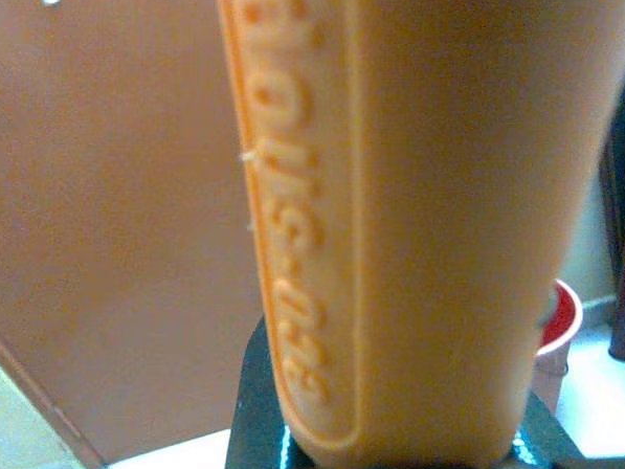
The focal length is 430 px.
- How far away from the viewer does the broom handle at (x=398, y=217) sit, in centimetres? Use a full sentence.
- Relative to the camera, the broom handle at (x=398, y=217) sits at a depth of 4.9 centimetres.
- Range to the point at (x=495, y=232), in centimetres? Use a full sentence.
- The range from the camera to the point at (x=495, y=232) is 4.9 centimetres.
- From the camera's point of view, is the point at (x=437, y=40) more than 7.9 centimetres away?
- nope
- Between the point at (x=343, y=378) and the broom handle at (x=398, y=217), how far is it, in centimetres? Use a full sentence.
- A straight line from the broom handle at (x=398, y=217) to the point at (x=343, y=378) would be 2.6 centimetres long.
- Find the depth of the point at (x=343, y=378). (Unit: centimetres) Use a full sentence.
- The camera sees the point at (x=343, y=378) at a depth of 6.1 centimetres.
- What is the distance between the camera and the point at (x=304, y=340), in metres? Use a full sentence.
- Along the camera's viewing axis, the point at (x=304, y=340) is 0.063 metres out.
